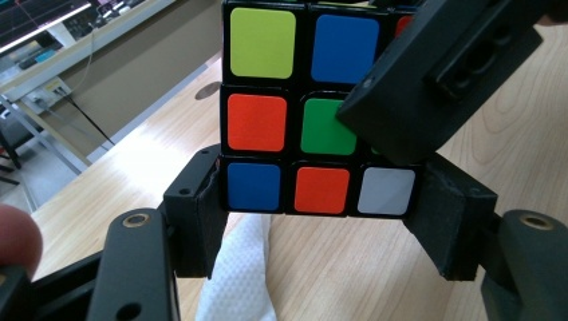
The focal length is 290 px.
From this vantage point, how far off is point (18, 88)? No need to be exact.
The camera is 117 cm from point (18, 88).
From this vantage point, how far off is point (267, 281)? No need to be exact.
The camera is 19 cm from point (267, 281).
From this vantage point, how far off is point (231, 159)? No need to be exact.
The camera is 9 cm from point (231, 159).
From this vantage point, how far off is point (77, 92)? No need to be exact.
The camera is 131 cm from point (77, 92).
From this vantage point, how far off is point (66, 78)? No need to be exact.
The camera is 127 cm from point (66, 78).
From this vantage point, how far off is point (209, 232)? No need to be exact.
The camera is 8 cm from point (209, 232).
